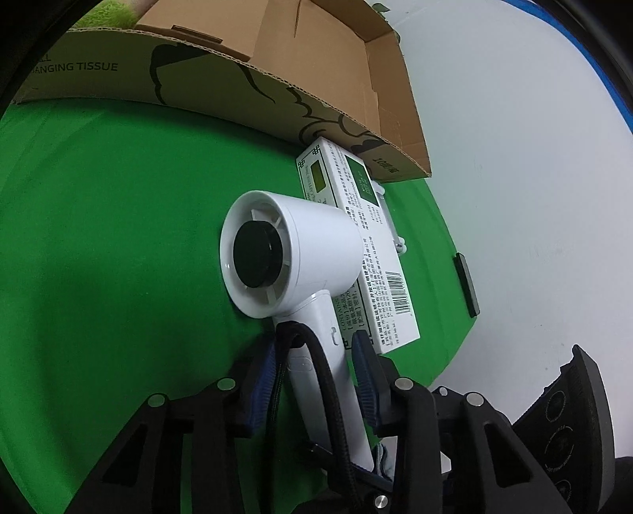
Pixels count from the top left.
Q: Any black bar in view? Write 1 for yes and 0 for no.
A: 1
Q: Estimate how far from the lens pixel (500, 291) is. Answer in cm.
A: 52.5 cm
